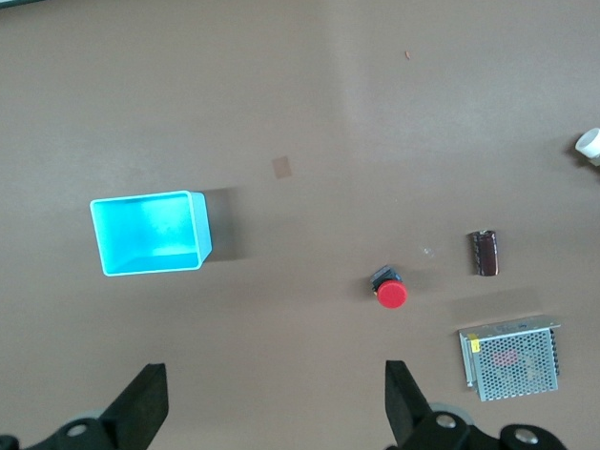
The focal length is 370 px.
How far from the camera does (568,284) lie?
53.2cm

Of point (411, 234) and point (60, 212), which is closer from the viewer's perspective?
point (411, 234)

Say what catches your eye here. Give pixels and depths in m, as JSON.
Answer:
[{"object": "cyan bin", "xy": [205, 228], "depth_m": 0.547}]

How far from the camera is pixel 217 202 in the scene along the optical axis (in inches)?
21.98

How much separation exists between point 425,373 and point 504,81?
1.446 ft

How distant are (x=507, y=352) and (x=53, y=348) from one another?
2.381 feet

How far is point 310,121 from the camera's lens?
527 mm

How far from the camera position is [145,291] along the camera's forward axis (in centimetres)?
59.2

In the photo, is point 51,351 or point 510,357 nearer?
point 510,357

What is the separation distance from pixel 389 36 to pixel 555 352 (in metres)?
0.51

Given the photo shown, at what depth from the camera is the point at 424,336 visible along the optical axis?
1.849ft

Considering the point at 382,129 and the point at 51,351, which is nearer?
the point at 382,129

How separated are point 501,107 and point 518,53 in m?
0.07

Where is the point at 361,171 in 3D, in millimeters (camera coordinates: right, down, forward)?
(88, -77, 532)

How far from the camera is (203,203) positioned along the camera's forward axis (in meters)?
0.55

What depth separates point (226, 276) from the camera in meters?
0.57

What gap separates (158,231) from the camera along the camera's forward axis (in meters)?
0.57

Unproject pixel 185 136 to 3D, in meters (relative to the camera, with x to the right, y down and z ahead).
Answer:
(-0.169, -0.130, 0.546)
